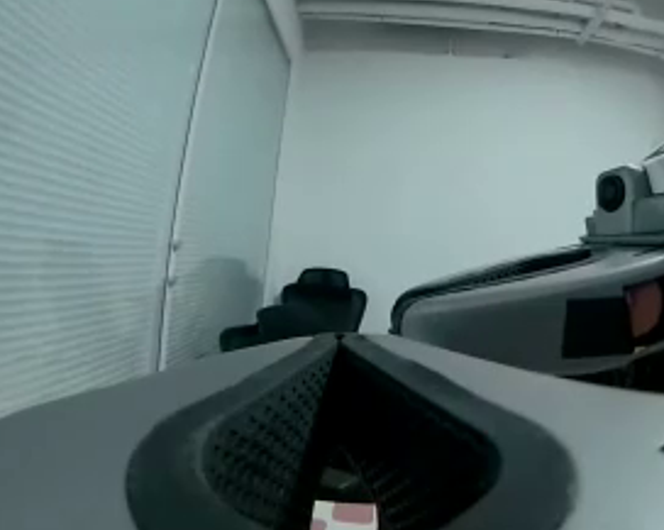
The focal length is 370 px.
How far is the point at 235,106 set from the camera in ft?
4.724

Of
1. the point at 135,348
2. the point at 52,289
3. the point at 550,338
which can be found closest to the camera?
the point at 550,338

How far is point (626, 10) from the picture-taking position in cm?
172.2

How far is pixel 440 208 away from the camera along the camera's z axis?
7.523ft

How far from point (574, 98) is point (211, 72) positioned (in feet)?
8.213

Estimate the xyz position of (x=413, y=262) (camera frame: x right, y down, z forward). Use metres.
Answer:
(0.509, -0.005, 2.320)

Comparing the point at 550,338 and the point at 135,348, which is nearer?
the point at 550,338

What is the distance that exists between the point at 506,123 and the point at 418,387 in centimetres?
263.1

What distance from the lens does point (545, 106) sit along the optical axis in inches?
87.12

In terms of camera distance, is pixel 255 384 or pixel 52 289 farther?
pixel 52 289

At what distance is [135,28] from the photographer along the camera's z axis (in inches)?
27.81

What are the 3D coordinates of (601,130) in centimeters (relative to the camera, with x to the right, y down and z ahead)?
(197.8, -85.8, 220.1)

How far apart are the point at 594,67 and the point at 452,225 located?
1717 mm

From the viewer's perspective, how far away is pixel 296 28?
2.097 metres

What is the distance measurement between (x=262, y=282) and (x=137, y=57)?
1575 mm

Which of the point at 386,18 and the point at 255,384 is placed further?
the point at 386,18

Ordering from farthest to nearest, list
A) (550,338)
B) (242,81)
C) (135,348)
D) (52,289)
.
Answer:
(242,81), (135,348), (52,289), (550,338)

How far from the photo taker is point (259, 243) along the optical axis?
206.3 centimetres

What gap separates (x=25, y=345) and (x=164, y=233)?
1.738 ft

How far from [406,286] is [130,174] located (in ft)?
5.944

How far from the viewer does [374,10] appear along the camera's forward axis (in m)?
1.974

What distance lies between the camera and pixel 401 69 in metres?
2.256

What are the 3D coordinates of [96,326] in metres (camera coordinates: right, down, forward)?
(-0.542, 0.167, 0.808)
